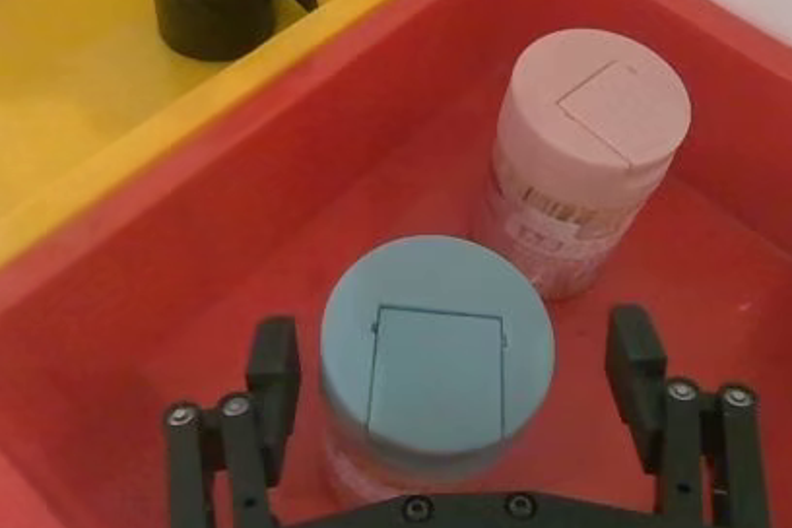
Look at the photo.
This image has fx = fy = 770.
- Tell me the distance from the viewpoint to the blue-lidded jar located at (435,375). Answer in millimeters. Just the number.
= 153
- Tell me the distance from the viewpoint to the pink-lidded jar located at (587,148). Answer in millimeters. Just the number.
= 196
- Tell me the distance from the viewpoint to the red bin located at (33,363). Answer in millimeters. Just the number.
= 183
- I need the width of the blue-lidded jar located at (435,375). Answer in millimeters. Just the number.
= 48
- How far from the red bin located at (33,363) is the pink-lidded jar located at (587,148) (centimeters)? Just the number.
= 14.6
